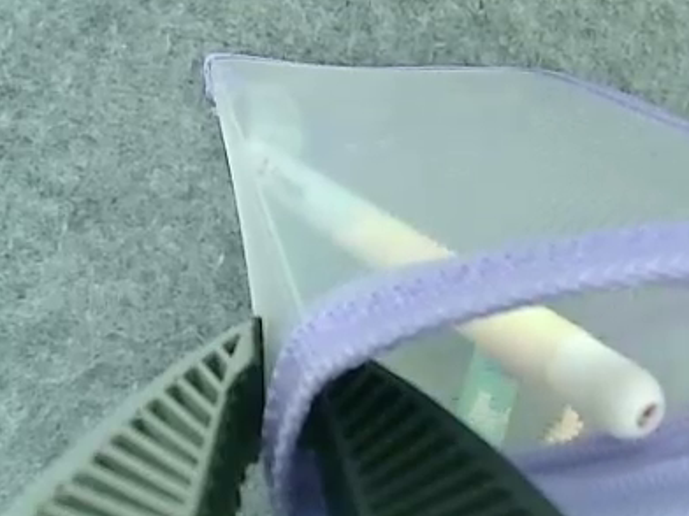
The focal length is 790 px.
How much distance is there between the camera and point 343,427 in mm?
112

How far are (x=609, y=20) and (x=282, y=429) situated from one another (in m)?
0.28

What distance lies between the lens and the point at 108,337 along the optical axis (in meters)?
0.27

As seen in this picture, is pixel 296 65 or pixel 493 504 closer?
pixel 493 504

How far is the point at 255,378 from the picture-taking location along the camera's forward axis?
0.13 meters

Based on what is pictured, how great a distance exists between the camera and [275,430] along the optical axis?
0.12 metres

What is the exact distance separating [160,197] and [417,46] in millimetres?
117

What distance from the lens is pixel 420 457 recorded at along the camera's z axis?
0.340 feet

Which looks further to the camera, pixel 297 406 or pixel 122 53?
pixel 122 53

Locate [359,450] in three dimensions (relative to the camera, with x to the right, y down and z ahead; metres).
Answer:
(0.002, 0.025, 0.107)

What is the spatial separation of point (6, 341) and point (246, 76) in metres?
0.12

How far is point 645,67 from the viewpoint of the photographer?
34.1 cm

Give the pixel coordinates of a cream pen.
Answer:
(540, 346)

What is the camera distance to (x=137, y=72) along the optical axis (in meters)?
0.28

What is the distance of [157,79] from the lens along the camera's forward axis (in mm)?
279

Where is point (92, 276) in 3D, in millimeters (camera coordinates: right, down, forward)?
(-86, 6, 270)

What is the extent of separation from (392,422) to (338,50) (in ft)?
0.70

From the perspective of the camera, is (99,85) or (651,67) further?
(651,67)
